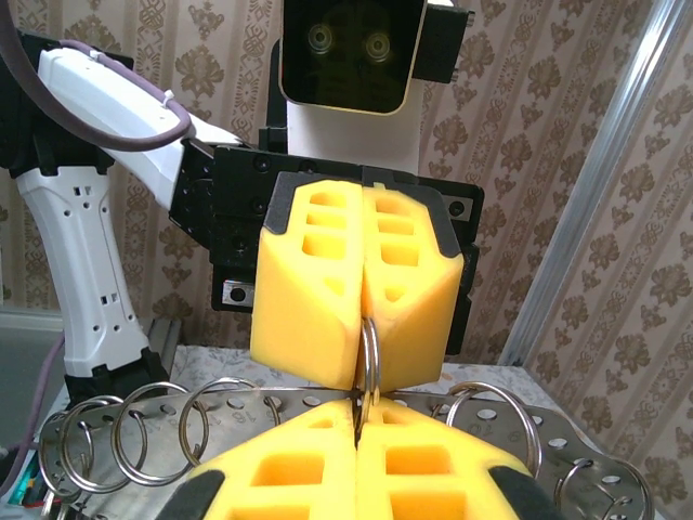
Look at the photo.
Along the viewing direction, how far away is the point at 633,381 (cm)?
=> About 72.3 centimetres.
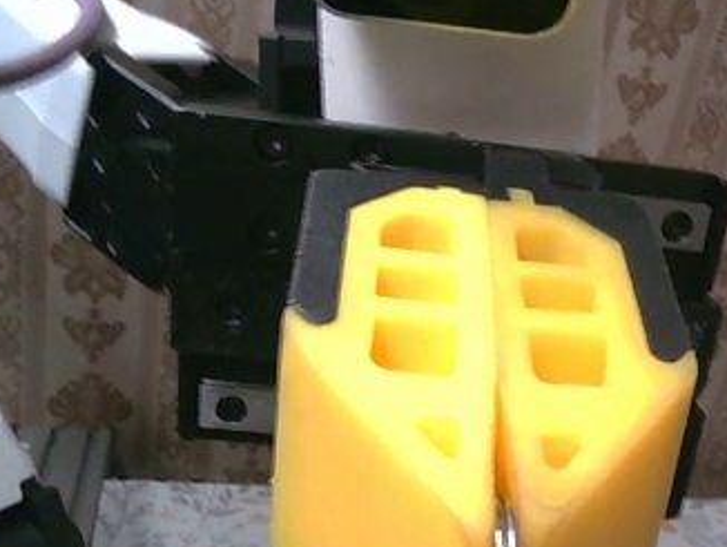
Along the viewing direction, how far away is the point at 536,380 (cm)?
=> About 9.8 centimetres.
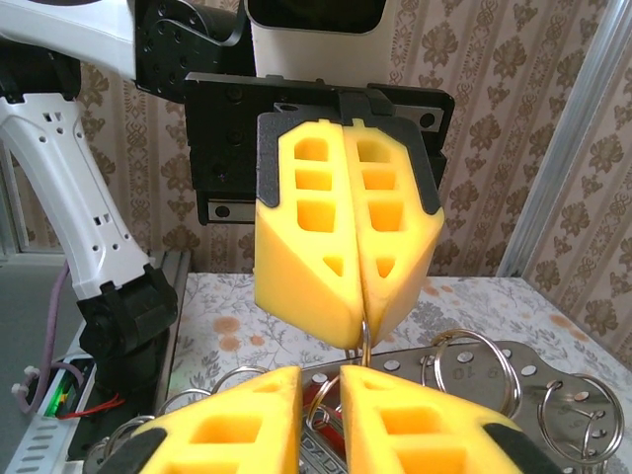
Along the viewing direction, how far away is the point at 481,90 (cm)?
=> About 71.3 centimetres.
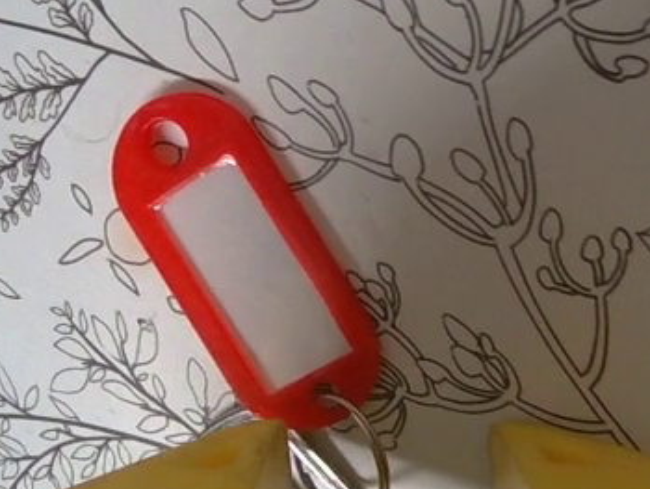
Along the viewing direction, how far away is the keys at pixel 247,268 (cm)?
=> About 9.6 centimetres.
